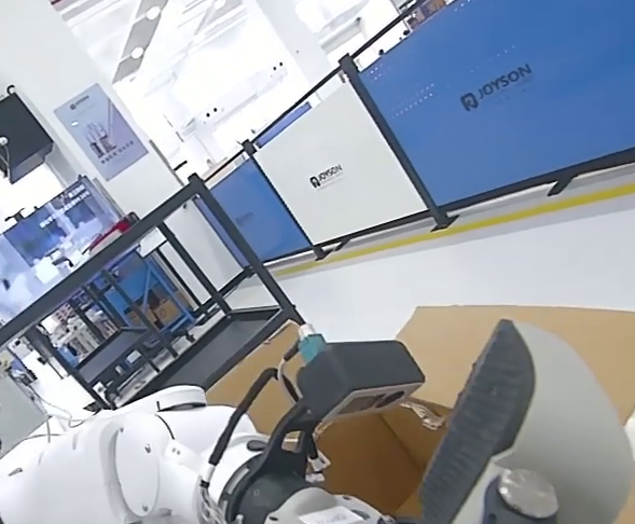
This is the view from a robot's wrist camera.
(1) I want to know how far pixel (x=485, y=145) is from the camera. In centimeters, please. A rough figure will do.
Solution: About 291 cm.
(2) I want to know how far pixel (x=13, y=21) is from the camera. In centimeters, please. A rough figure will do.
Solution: 388 cm from the camera.
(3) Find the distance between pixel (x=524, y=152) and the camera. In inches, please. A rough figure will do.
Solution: Somewhere near 110 in.
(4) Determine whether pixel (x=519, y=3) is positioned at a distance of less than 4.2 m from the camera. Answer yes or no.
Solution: Yes
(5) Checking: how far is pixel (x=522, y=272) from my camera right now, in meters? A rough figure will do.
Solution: 2.28 m, roughly.
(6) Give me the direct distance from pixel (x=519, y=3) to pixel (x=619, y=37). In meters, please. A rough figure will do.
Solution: It's about 0.43 m.
